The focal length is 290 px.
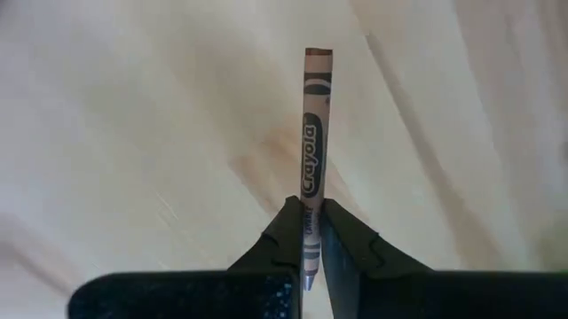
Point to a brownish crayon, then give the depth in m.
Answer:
(312, 151), 0.088 m

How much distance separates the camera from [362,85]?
0.468 ft

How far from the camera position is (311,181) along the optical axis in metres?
0.092

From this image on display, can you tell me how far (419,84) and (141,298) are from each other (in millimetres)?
155

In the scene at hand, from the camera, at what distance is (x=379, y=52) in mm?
139

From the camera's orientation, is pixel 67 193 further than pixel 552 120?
No

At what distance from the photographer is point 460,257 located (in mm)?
199

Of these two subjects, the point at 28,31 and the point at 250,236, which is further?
the point at 250,236

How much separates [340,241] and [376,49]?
104mm

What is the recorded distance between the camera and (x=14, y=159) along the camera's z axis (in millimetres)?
118

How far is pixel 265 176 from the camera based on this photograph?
5.76 inches

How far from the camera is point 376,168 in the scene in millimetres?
160

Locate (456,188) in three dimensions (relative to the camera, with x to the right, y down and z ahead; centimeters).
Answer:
(10.6, 1.6, 17.8)

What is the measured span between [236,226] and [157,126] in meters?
0.063

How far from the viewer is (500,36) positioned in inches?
5.97

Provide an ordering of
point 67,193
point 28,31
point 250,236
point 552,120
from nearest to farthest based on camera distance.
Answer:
point 28,31 < point 67,193 < point 250,236 < point 552,120

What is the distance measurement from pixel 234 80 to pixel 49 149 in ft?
0.274

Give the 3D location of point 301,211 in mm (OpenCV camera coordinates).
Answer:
(5, 16, 93)
